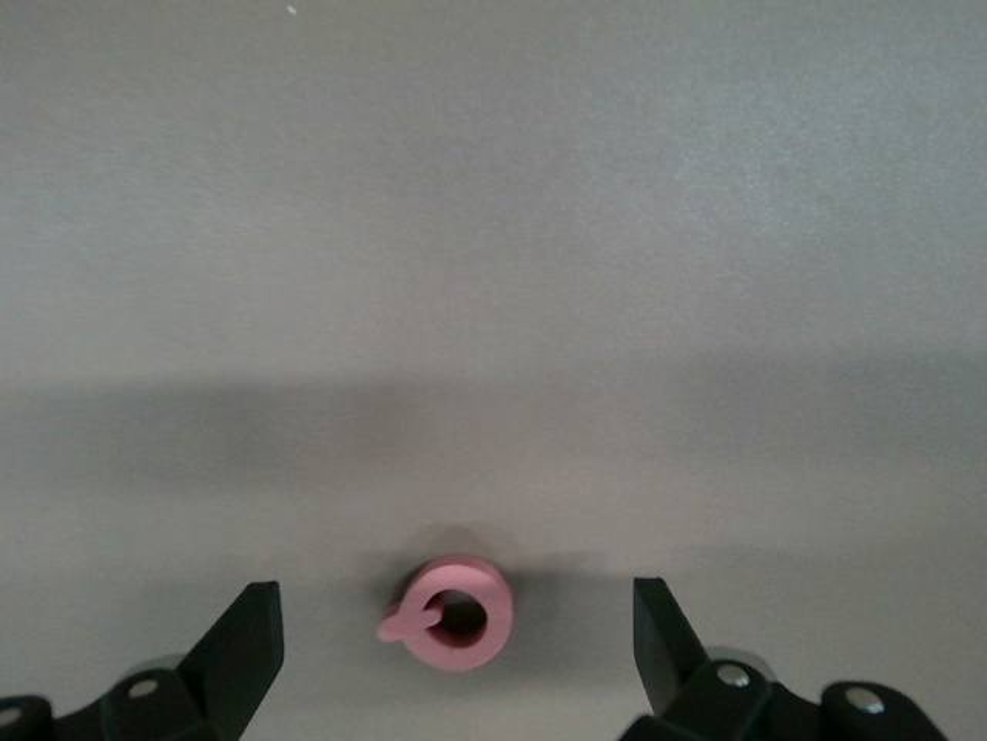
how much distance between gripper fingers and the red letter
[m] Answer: Straight-line range from the fingertips to the red letter: 0.021 metres.
